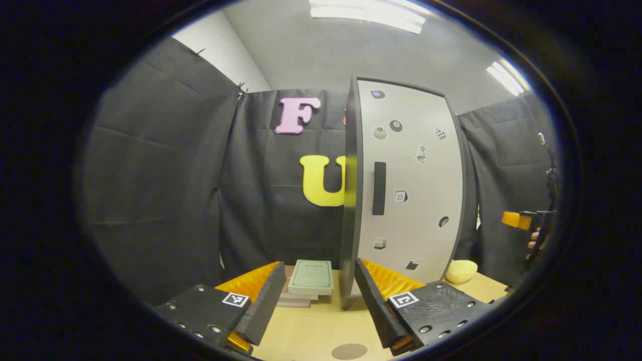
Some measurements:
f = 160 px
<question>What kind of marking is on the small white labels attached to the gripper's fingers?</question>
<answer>The labels bear square black-and-white fiducial-style markers.</answer>
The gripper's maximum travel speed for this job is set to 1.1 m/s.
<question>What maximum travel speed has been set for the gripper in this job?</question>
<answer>1.1 m/s</answer>
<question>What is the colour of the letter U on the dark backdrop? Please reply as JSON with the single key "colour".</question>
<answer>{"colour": "yellow"}</answer>
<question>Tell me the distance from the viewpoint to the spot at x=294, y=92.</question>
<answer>116.4 cm</answer>
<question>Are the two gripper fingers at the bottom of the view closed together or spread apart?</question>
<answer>The two gripper fingers are spread apart.</answer>
